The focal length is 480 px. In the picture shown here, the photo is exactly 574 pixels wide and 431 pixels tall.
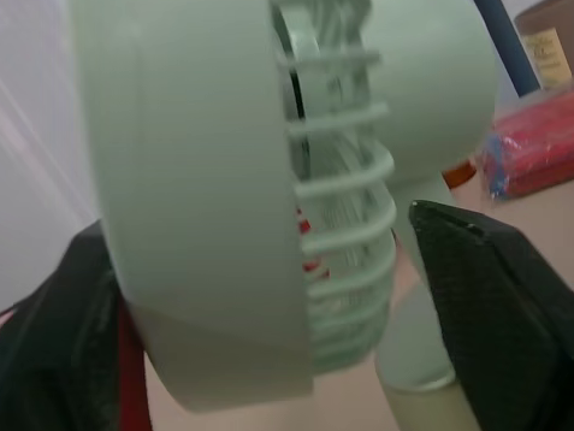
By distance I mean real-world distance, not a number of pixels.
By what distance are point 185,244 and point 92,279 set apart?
0.046ft

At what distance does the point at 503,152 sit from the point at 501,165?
0.014m

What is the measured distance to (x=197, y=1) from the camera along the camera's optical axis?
0.188ft

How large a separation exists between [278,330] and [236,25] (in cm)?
4.3

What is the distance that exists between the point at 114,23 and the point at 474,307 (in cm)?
6.8

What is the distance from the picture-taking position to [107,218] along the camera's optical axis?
6.0 centimetres

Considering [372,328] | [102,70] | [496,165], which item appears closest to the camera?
[102,70]

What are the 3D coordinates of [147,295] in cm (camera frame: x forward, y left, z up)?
(6.5, 1.9, -1.1)

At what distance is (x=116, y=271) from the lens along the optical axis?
64mm

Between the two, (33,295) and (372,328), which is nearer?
(33,295)

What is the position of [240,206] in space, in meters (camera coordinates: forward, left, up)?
(0.060, 0.006, 0.001)

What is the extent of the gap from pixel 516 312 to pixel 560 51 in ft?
1.529

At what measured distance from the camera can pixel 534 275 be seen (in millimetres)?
68

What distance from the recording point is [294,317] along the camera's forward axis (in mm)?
69

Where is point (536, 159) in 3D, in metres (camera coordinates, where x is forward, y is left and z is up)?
(0.361, -0.188, 0.043)

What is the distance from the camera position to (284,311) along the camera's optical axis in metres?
0.068

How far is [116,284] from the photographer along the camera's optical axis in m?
0.065

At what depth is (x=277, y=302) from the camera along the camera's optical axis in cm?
6.7

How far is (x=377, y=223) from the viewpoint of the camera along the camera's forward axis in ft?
0.262

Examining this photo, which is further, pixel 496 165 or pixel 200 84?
pixel 496 165

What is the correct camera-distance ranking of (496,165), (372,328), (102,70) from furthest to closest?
(496,165) → (372,328) → (102,70)

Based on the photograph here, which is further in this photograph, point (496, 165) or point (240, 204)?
point (496, 165)
